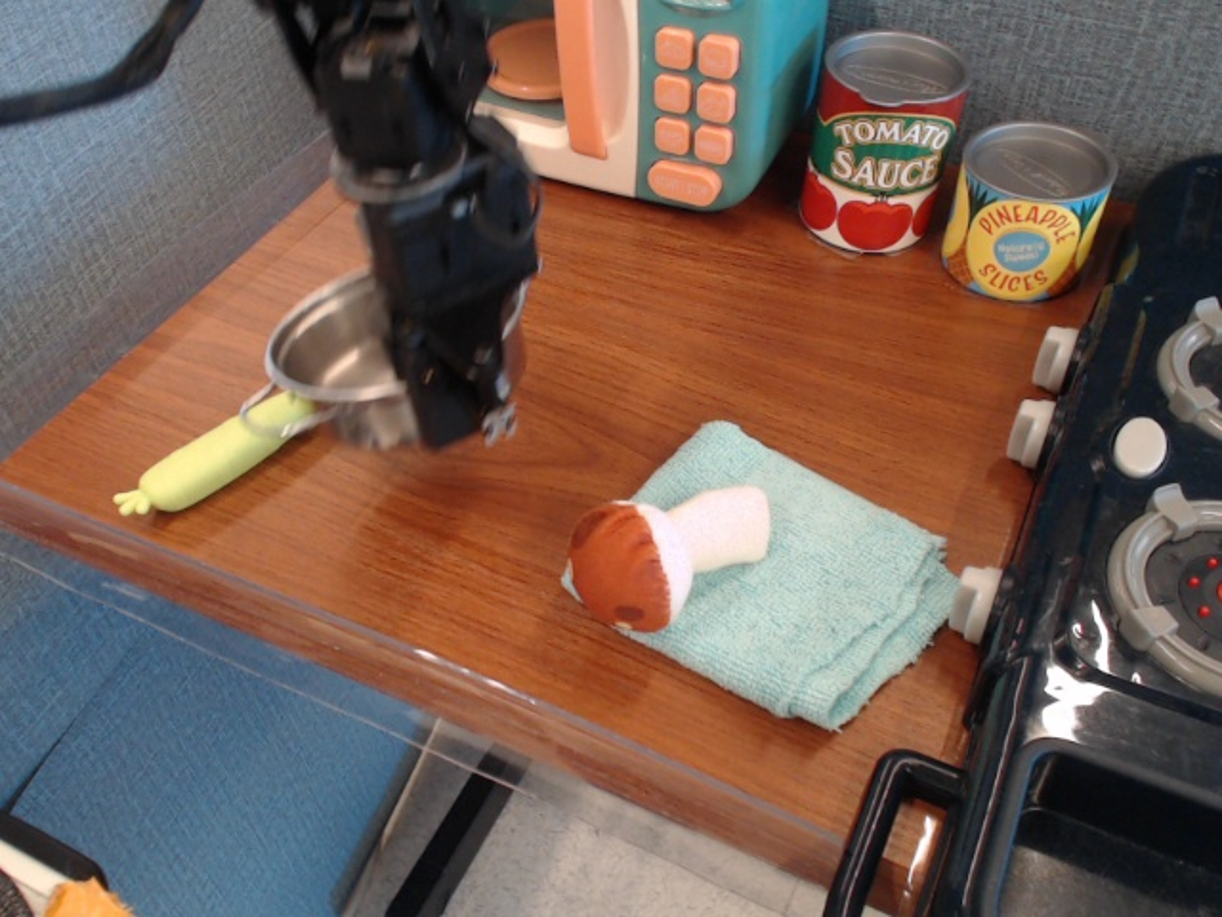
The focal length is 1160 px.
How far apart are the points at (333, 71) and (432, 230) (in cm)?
5.5
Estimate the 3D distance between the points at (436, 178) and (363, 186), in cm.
2.1
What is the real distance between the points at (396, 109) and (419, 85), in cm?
0.9
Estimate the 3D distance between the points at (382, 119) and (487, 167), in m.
0.036
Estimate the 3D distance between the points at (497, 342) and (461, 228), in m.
0.037
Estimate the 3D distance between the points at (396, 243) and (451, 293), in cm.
2.7
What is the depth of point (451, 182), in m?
0.339
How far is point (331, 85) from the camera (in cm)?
32.0
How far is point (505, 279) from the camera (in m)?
0.375
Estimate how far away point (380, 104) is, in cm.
32.1
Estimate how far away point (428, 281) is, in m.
0.362
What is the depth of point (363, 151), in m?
0.335
